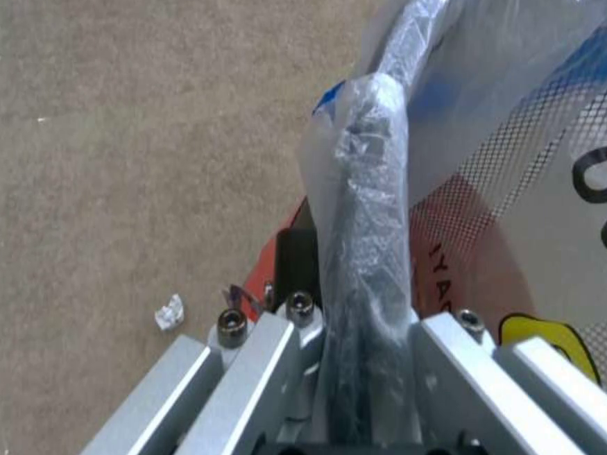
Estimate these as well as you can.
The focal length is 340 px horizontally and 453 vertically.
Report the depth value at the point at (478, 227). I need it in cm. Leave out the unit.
21.6
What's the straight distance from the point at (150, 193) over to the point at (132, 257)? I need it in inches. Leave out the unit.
2.8
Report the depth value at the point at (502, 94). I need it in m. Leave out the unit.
0.156
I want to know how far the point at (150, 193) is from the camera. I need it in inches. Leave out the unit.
17.5
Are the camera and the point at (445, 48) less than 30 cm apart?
yes
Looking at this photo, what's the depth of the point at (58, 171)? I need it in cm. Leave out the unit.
42.6
